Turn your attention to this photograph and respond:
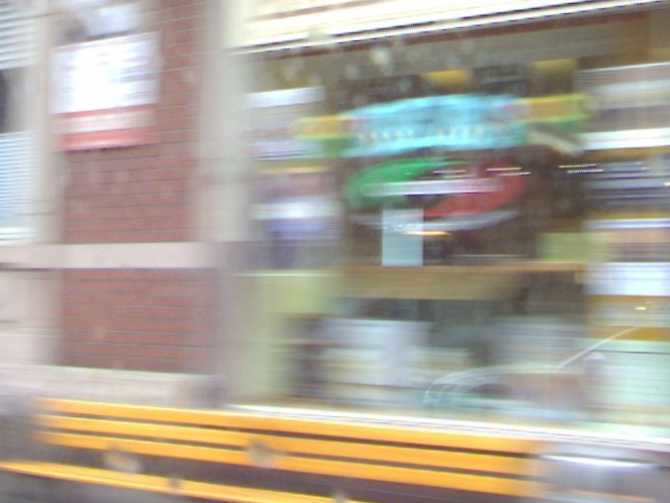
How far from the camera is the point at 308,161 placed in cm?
633

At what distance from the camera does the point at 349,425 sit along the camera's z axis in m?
5.31

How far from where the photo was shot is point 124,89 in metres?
6.21

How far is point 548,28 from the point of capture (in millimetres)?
5253

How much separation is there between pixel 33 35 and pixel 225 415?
9.39 ft

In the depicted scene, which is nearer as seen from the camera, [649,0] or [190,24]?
[649,0]

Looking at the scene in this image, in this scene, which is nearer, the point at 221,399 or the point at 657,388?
the point at 657,388

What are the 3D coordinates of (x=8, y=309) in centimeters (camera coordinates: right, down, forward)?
(-222, 38, 650)

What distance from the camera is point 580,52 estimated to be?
5.89 metres

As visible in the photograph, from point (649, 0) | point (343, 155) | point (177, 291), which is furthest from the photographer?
point (177, 291)

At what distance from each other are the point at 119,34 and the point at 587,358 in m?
3.38

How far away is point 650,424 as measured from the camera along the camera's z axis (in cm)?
505

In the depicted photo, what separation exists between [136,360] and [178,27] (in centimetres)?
200

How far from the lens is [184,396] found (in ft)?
19.1

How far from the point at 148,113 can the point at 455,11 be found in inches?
78.6

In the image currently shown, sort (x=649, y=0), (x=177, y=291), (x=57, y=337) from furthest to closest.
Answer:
(x=57, y=337) → (x=177, y=291) → (x=649, y=0)

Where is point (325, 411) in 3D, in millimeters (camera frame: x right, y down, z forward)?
(-69, 922, 5976)

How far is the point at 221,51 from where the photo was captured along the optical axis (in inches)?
235

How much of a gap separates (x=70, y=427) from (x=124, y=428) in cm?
42

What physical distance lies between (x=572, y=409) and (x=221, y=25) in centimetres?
293

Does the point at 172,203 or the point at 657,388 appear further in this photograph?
the point at 172,203

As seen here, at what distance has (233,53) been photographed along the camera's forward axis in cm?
590

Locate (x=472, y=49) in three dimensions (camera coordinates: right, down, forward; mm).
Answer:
(770, -1119, 5896)
